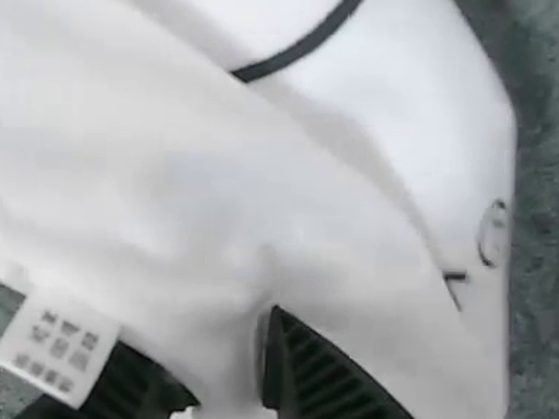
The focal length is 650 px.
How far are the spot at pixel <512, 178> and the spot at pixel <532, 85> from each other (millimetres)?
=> I get 20 mm.
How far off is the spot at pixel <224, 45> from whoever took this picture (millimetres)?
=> 122 mm.
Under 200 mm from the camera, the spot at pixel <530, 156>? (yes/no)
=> yes
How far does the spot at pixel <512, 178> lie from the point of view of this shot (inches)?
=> Roughly 5.7 in.
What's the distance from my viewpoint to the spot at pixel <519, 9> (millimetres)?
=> Its depth is about 129 mm.
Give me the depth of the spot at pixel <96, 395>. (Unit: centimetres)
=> Roughly 9.9 cm from the viewpoint.
